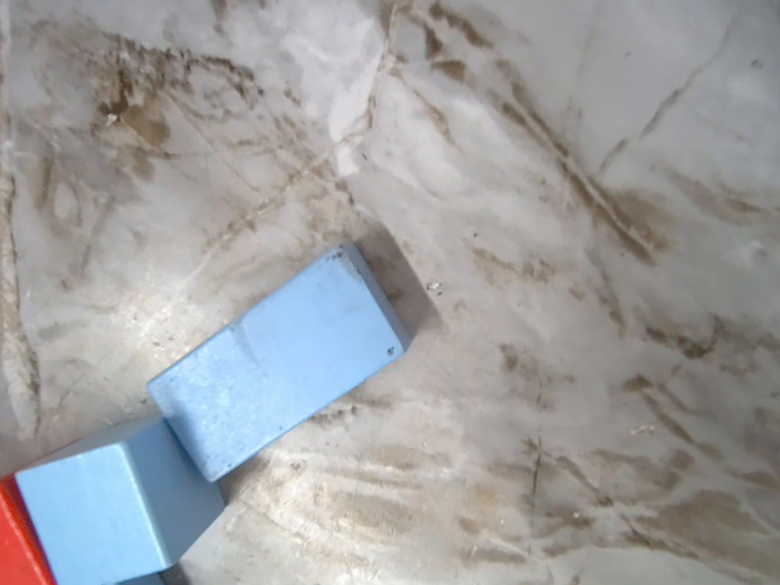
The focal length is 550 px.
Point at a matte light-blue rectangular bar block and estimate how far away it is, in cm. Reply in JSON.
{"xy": [324, 332], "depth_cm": 13.1}
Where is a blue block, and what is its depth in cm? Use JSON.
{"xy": [122, 503], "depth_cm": 12.6}
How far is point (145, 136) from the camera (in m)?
0.142
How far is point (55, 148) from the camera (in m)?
0.144
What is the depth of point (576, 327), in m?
0.141
